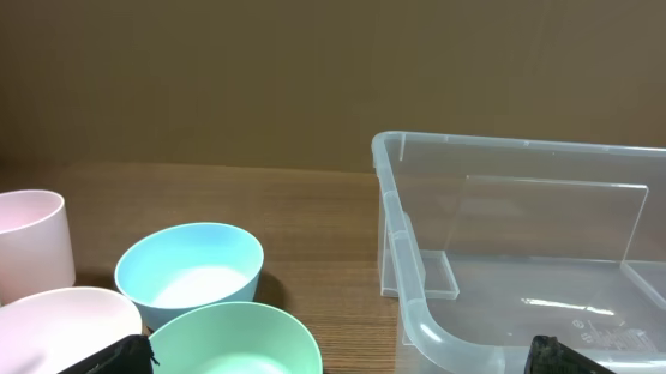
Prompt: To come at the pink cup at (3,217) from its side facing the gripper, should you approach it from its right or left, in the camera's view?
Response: right

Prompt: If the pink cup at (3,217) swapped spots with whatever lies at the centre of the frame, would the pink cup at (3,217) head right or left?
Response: right

